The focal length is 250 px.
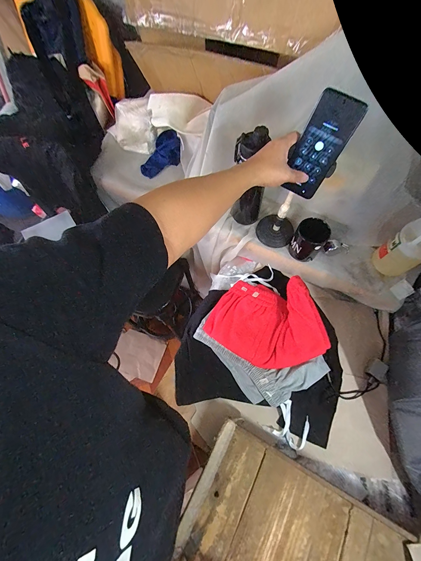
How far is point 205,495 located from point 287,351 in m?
0.35

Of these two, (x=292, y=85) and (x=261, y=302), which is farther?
(x=261, y=302)

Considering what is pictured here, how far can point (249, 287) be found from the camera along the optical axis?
75.1cm

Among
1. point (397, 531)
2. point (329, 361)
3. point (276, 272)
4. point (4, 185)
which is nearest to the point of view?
point (397, 531)

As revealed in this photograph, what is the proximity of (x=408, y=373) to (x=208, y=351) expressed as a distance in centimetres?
50.2

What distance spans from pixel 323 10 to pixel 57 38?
980mm

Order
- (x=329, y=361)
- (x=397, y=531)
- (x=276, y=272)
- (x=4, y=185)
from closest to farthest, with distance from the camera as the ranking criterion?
(x=397, y=531), (x=329, y=361), (x=276, y=272), (x=4, y=185)

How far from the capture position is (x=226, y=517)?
49.6 cm

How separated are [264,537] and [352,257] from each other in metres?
0.67

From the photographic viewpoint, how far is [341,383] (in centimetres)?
65.8

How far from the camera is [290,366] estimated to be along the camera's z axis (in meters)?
0.61

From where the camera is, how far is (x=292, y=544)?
0.48 metres

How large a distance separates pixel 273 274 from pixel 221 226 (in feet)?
0.75

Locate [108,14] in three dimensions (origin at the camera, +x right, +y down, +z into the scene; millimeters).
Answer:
(-330, -859, 795)

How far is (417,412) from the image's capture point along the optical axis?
534mm

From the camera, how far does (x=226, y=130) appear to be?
0.60 meters

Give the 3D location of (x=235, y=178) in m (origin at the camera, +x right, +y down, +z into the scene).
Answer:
(0.039, -0.160, 0.385)

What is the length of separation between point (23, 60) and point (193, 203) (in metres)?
1.38

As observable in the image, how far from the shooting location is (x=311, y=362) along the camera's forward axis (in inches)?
24.07

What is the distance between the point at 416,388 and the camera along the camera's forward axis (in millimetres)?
566

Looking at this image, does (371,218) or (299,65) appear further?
(371,218)

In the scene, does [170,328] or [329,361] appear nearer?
[329,361]

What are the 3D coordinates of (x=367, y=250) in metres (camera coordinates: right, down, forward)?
(0.444, -0.086, 0.695)
